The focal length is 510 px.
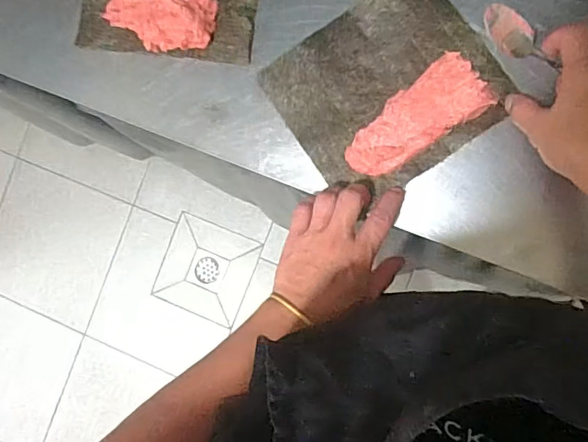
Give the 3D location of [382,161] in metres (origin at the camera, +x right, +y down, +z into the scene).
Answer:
(0.087, -0.058, 0.493)

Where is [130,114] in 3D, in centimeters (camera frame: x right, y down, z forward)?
(-18.0, -11.7, 57.5)

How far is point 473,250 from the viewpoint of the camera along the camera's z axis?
0.486m

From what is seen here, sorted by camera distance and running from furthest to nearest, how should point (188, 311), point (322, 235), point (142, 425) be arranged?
point (188, 311) > point (322, 235) > point (142, 425)

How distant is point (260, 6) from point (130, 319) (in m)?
1.091

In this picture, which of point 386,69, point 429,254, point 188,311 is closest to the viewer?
point 386,69

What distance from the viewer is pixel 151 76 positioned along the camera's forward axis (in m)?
0.564

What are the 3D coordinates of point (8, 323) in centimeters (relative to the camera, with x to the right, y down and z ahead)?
(-84.3, 30.4, 153.5)

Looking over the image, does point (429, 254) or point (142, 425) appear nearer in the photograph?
point (142, 425)

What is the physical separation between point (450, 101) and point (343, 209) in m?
0.149

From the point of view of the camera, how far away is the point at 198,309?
1381 millimetres

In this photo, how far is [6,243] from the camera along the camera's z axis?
1537 mm

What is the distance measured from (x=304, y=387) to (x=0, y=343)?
1.555 meters

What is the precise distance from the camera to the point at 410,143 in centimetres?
49.1

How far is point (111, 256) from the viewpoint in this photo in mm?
1462

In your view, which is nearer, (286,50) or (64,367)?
(286,50)

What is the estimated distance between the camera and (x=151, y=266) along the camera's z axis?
142.9cm

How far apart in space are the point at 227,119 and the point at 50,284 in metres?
1.190

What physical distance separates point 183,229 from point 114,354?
1.292 feet

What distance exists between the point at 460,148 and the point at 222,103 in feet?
0.826

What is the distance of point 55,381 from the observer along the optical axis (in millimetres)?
1590

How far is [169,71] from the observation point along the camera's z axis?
1.841ft

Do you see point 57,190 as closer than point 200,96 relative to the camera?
No
